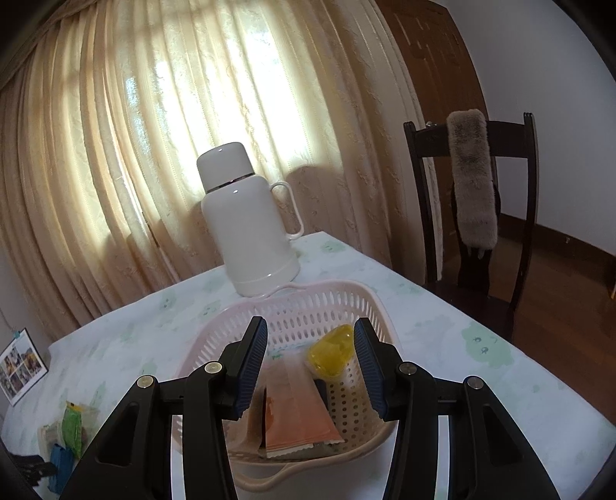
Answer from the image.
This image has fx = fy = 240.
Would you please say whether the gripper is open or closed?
The gripper is open.
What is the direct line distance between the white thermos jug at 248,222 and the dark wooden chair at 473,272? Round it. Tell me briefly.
I get 0.66m.
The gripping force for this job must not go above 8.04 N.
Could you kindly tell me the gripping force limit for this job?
8.04 N
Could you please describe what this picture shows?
A black gripper is held over a table with a plastic basket of packets and a tall white jug, with curtains and a dark chair behind.
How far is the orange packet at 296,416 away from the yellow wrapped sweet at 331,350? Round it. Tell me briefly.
I'd say 0.07m.
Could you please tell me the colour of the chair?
Dark brown or black
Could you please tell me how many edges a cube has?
A cube has twelve edges.
